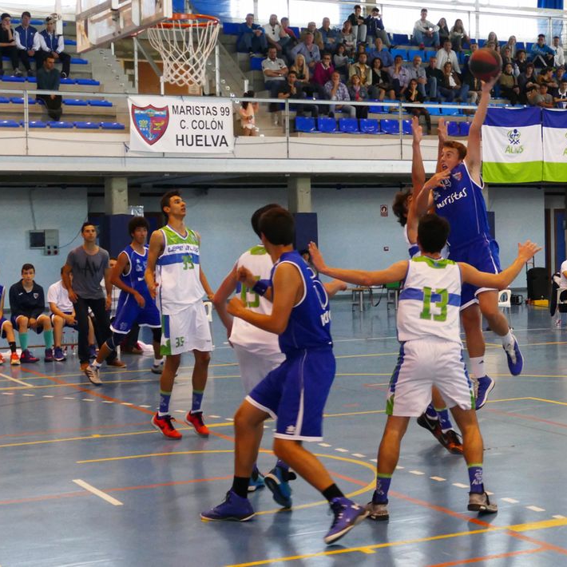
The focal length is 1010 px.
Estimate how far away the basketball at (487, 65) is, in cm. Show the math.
Edges: (485, 47), (485, 82)
Physical size ≈ 28.3 cm
Apparent size = 82 − 47 = 35 px
Depth = focal length × physical size ÷ apparent size = 1010 × 28.3 ÷ 35 = 816.7 cm
